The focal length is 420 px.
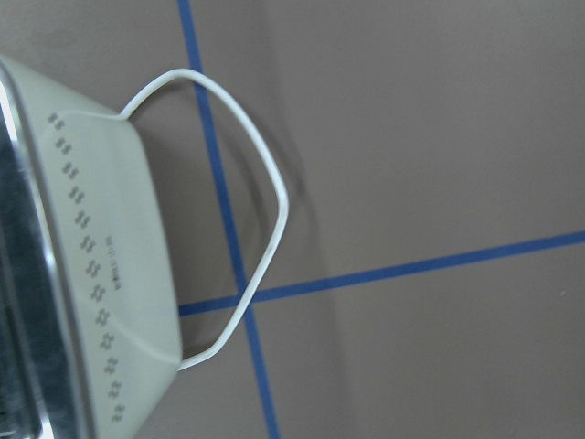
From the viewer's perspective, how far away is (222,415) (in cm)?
38.1

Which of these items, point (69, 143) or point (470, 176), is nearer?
point (69, 143)

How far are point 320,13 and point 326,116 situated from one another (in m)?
0.089

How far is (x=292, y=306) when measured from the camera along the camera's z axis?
0.375m

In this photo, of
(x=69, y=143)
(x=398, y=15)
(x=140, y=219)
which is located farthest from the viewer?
(x=398, y=15)

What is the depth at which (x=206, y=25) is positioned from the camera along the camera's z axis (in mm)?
369

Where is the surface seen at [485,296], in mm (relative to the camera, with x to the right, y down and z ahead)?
(169, 66, 370)

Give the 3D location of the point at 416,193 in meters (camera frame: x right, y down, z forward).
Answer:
(0.108, -0.024, 0.370)

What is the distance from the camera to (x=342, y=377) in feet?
1.235

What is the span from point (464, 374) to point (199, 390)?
0.236m

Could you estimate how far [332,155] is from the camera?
37.0 centimetres

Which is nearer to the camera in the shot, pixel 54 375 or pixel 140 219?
pixel 54 375

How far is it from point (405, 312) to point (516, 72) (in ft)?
0.749

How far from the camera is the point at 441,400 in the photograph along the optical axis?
0.375 metres

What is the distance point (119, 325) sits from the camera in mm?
249

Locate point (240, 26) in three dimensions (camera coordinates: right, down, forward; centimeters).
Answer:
(-4.5, -17.0, 36.9)

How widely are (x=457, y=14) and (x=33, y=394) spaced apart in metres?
0.405

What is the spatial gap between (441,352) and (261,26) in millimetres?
326

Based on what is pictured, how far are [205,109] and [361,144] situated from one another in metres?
0.140

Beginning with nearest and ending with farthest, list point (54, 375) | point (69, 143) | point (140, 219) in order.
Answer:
point (54, 375)
point (69, 143)
point (140, 219)

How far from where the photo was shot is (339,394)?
377 mm

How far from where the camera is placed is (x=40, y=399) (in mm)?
197

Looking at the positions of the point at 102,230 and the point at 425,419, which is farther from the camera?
the point at 425,419
